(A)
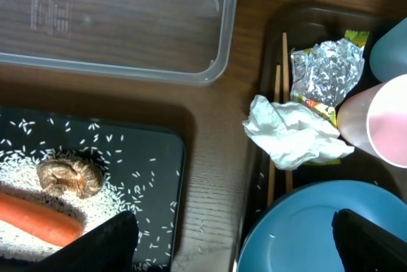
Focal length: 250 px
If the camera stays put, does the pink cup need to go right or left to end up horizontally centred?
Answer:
Left
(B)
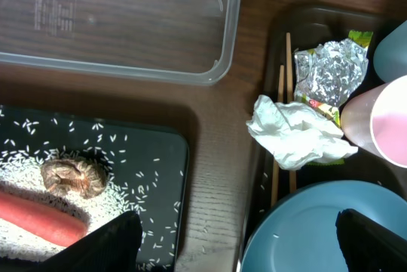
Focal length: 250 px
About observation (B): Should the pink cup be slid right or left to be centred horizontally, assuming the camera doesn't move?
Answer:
Left
